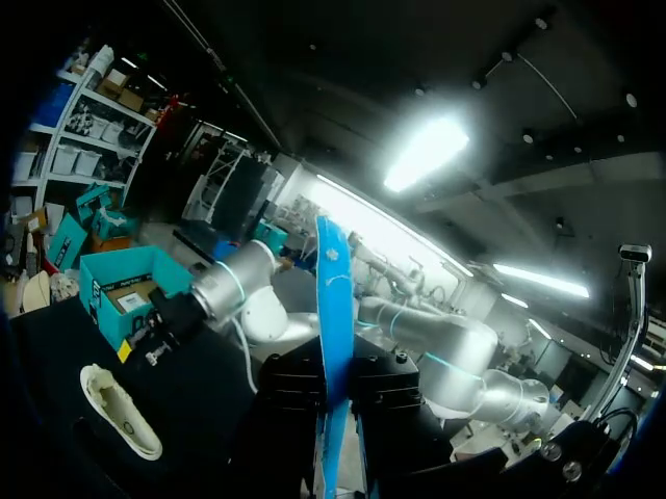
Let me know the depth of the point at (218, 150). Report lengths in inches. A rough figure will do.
144 inches

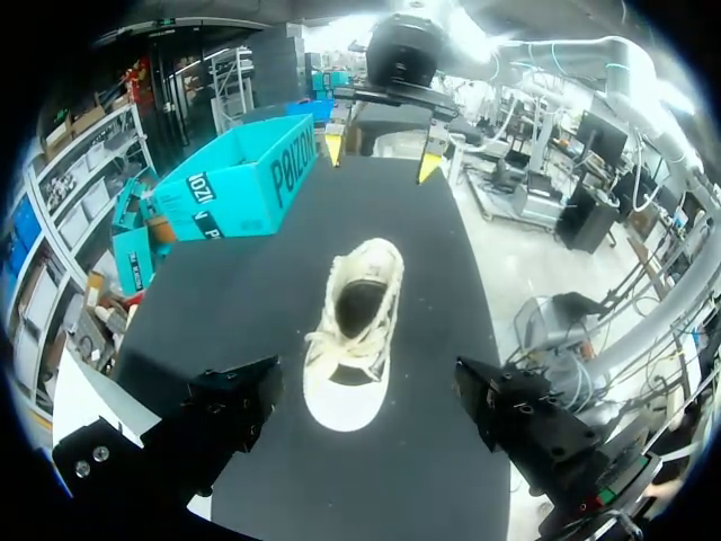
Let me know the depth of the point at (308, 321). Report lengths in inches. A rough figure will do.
13 inches

